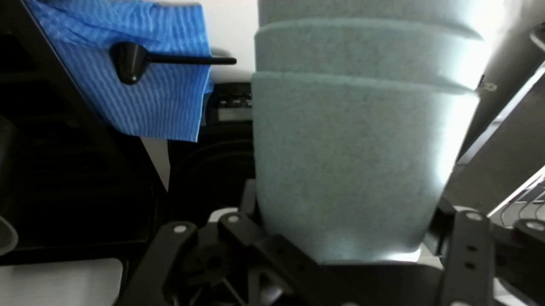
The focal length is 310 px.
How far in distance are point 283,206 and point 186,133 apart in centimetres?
21.6

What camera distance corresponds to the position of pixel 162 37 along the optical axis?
0.274m

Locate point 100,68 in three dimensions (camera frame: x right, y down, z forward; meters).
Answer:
(-0.163, -0.081, 0.293)

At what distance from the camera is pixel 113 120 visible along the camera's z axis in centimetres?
33.5

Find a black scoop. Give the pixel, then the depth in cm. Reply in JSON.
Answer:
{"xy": [130, 63], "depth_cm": 26.7}

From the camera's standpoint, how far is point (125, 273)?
40.2 centimetres

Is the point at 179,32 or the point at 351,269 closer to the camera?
the point at 351,269

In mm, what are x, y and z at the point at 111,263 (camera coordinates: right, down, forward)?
(-212, 142, 407)

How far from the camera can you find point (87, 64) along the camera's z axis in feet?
0.944

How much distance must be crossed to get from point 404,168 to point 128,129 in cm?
31.4

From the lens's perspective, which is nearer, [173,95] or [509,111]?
[173,95]

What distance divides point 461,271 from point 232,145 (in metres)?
0.270

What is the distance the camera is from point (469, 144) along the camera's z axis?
0.420 metres

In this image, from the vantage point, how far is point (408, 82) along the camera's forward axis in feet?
0.291

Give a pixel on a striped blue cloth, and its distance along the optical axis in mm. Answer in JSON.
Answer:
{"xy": [140, 106], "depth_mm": 324}

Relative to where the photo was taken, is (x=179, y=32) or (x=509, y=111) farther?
(x=509, y=111)

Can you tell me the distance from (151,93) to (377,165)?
276mm

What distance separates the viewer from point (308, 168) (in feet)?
0.345

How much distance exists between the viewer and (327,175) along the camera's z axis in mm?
103
